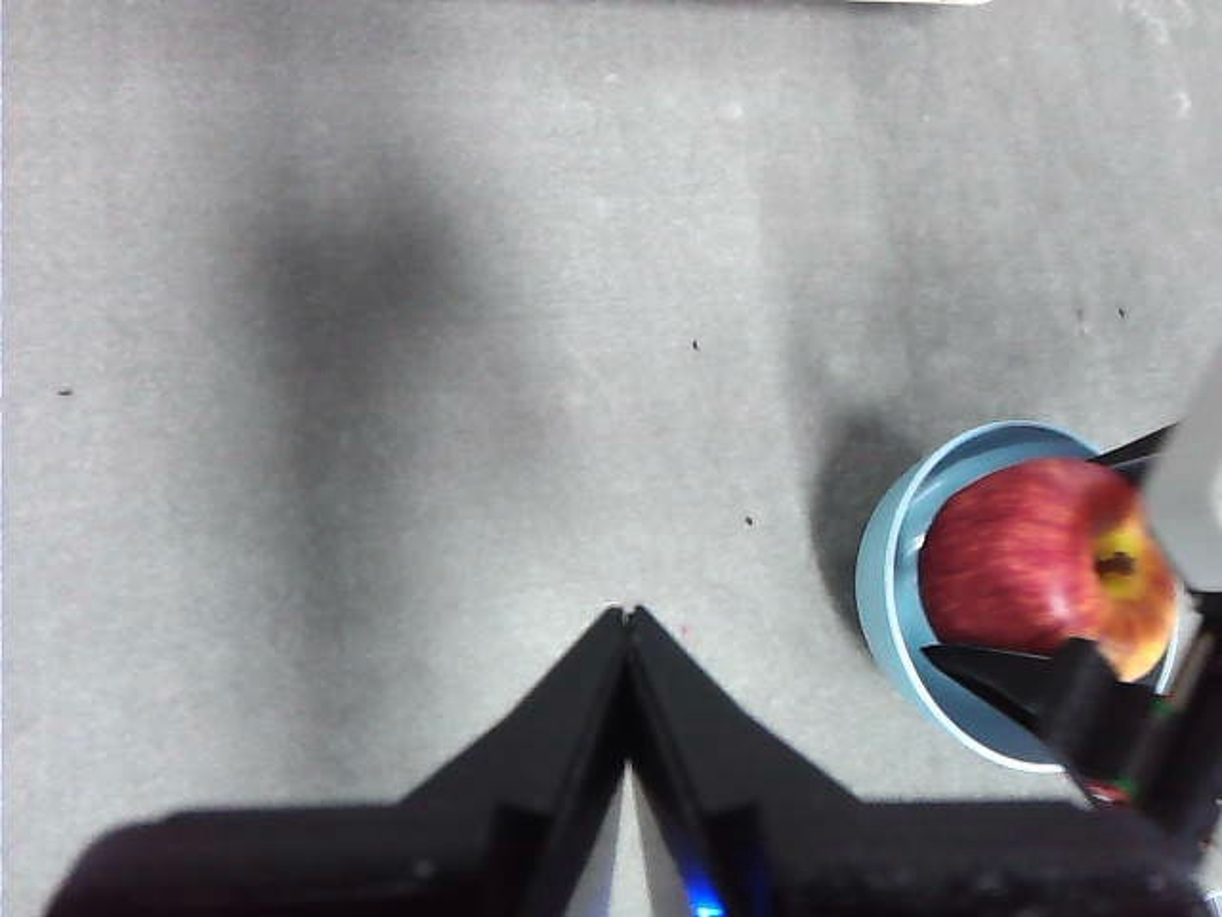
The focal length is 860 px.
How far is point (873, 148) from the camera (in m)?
0.387
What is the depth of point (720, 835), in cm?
6.5
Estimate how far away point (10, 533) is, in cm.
26.9
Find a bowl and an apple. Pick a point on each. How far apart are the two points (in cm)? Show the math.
Bowl: at (898, 629), depth ≈ 29.6 cm
Apple: at (1041, 554), depth ≈ 27.9 cm
Gap across the image ≈ 4.9 cm
Depth gap = 29.6 - 27.9 = 1.7 cm
Distance = √(gap across the image² + depth gap²) = √(4.9² + 1.7²) = 5.2 cm
